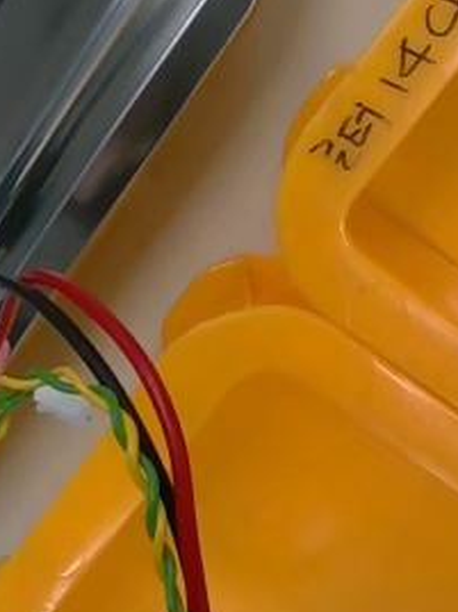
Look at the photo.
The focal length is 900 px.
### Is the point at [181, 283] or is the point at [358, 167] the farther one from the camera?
The point at [181, 283]

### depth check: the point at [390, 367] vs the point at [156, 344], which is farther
The point at [156, 344]

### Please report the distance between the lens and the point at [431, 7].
6.5 inches

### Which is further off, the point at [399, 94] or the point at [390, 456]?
The point at [390, 456]

